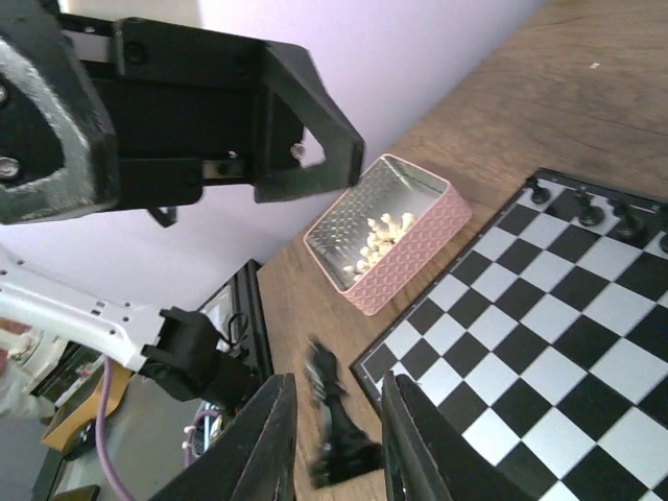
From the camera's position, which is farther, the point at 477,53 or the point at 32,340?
the point at 32,340

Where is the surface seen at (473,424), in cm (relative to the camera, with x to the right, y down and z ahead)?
(10.5, 12.9, 30.0)

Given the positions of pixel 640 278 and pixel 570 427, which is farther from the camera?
pixel 640 278

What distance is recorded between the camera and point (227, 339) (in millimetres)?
648

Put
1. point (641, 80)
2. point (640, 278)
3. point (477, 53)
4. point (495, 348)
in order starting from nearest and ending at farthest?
point (640, 278) < point (495, 348) < point (641, 80) < point (477, 53)

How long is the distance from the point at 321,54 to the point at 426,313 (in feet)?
1.54

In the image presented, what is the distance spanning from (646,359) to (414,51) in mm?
598

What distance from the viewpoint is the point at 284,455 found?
0.08 m

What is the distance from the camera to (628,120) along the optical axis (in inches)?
15.42

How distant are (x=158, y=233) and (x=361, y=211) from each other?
0.38 m

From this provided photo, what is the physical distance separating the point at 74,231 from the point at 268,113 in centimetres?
66.6

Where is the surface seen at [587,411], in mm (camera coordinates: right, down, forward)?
(163, 103, 257)

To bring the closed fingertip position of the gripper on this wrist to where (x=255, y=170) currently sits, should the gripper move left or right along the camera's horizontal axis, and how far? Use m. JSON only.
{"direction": "left", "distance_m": 0.036}

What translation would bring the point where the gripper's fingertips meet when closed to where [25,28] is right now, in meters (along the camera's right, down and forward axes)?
(-0.079, -0.090, 0.006)

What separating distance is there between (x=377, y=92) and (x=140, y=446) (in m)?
0.70

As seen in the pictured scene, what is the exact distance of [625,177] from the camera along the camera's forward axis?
35.6 cm

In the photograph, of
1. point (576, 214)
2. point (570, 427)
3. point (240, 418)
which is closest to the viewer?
point (240, 418)

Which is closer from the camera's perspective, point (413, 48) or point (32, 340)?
point (413, 48)

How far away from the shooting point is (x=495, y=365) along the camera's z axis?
1.038 ft

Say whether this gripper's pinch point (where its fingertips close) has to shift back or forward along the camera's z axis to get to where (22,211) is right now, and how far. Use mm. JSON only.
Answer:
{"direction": "forward", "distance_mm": 27}

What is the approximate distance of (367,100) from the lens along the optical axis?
2.320 feet

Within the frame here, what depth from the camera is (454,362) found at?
13.48 inches

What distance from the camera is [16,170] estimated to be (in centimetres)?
12.5

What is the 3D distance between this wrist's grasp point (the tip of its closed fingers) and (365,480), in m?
0.30

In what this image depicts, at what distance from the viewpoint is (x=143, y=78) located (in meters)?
0.14

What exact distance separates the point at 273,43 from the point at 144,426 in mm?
702

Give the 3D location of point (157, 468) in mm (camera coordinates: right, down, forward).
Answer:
(-249, 310, 574)
